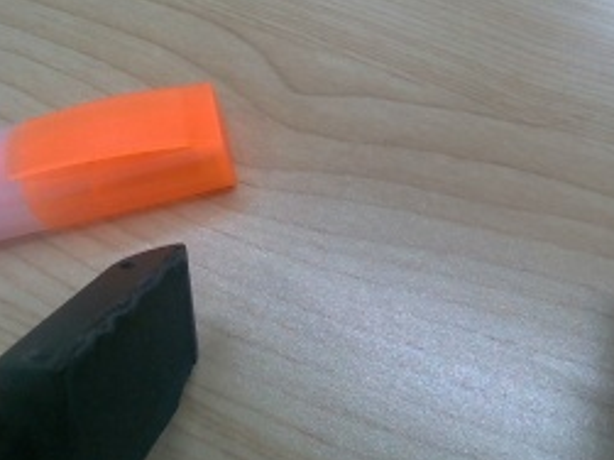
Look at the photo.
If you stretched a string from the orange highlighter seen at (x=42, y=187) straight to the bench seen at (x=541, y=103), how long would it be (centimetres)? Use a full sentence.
Measured point to point, the orange highlighter seen at (x=42, y=187) and the bench seen at (x=541, y=103) are 11.2 centimetres apart.
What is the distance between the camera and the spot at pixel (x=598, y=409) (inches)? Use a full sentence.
The spot at pixel (x=598, y=409) appears at a camera distance of 3.6 inches.
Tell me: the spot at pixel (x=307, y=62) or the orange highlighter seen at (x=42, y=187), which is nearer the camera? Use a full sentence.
Of the spot at pixel (x=307, y=62) and the orange highlighter seen at (x=42, y=187), the one in front from the camera's view is the orange highlighter seen at (x=42, y=187).
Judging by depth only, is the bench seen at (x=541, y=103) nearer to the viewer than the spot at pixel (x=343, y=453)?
no
